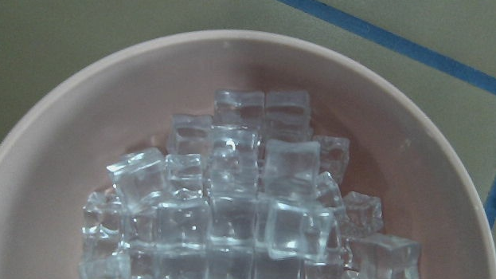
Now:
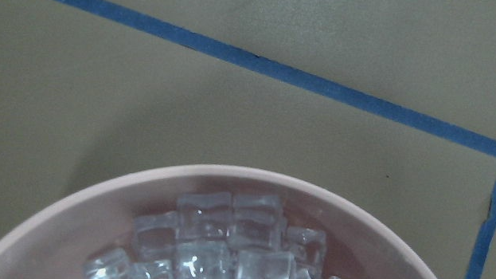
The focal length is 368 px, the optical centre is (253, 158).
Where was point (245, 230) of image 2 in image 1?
[275, 127]
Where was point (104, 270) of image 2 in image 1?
[142, 158]
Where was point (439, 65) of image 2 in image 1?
[467, 12]
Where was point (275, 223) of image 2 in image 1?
[302, 124]
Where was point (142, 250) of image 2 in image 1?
[177, 148]
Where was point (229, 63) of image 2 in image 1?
out of view
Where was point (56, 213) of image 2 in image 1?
[113, 66]
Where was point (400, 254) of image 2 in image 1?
[422, 135]
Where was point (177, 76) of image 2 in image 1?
[216, 5]
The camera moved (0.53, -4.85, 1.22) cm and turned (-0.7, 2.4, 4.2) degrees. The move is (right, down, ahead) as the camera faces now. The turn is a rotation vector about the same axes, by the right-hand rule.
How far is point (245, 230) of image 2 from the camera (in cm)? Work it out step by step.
Match in image 1: (275, 127)
Lens distortion: small
Corrected for the turn = (275, 127) rotated by (0.7, -2.4, -4.2) degrees = (257, 122)
Parallax in y = 122 - 230 = -108 px
Pixels from centre = 122 - 158 = -36 px
Depth = (focal length * move down - pixels from centre * move ahead) / parallax = (368 * (-4.85) - (-36) * 1.22) / (-108) = (-1784.8 - (-43.92)) / (-108) = -1740.88 / (-108) = 16.1 cm
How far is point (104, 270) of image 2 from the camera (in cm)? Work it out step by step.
Match in image 1: (142, 158)
Lens distortion: small
Corrected for the turn = (142, 158) rotated by (0.7, -2.4, -4.2) degrees = (125, 162)
Parallax in y = 162 - 270 = -108 px
Pixels from centre = 162 - 158 = 4 px
Depth = (focal length * move down - pixels from centre * move ahead) / parallax = (368 * (-4.85) - 4 * 1.22) / (-108) = (-1784.8 - 4.88) / (-108) = -1789.68 / (-108) = 16.6 cm
